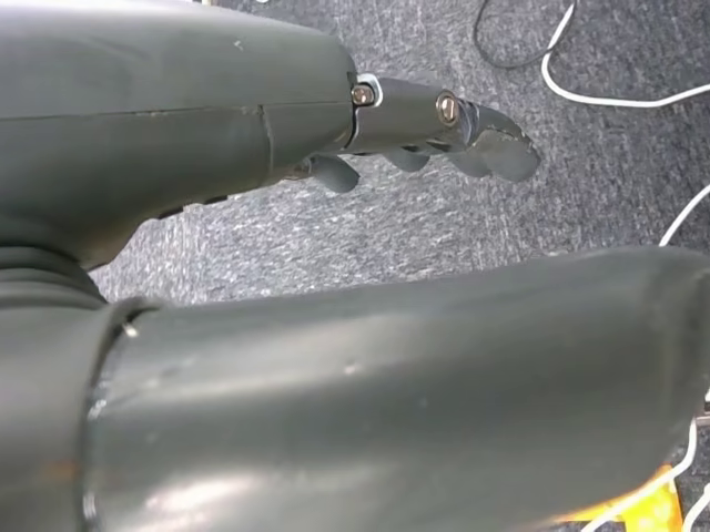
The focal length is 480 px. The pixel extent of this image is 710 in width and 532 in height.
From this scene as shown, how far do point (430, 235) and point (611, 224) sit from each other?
20.6cm

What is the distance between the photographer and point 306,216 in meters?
0.683

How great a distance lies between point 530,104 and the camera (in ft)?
1.805

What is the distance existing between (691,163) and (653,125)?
5.7cm

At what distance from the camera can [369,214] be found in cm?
63.5

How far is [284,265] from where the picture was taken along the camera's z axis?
0.686 meters

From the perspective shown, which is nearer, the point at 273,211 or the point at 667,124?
the point at 667,124

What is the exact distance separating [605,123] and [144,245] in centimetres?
71.2

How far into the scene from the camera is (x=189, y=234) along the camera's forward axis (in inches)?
30.81

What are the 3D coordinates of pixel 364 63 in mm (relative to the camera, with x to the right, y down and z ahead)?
(14, -286, 674)

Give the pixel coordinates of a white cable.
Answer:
(709,88)

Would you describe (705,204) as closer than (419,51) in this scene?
Yes

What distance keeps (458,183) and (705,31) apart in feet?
1.007

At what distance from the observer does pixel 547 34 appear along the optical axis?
554 mm

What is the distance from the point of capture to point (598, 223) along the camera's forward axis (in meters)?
0.494

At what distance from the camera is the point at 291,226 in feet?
2.277

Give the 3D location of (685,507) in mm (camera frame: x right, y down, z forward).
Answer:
(299, 220, 406)
